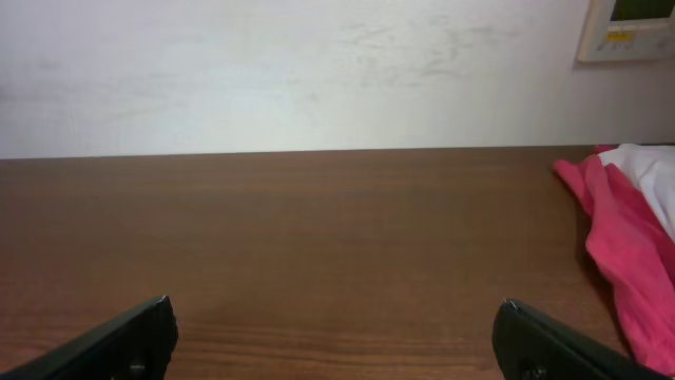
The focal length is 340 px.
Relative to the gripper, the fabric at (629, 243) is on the right.
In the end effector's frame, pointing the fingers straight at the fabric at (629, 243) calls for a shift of 29.7 cm to the right and 12.1 cm down.
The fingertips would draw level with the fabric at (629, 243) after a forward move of 22.0 cm.
